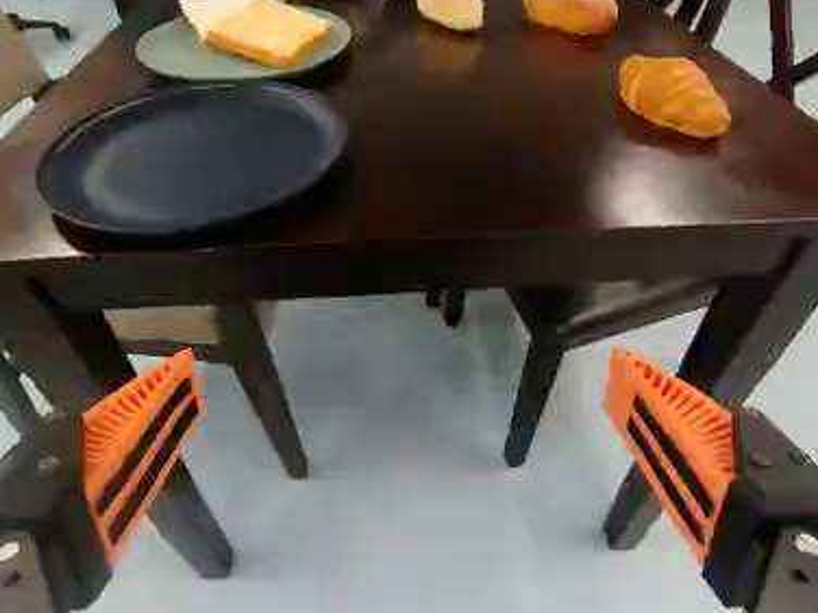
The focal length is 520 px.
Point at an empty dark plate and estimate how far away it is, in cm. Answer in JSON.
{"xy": [190, 155], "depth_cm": 44.0}
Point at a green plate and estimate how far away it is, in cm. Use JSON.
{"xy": [177, 48], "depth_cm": 60.3}
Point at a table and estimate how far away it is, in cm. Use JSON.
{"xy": [558, 190], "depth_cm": 41.1}
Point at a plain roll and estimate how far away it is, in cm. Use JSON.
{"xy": [571, 5], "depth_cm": 66.1}
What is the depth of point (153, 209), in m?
0.380
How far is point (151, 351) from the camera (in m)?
0.675
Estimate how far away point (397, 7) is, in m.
0.763
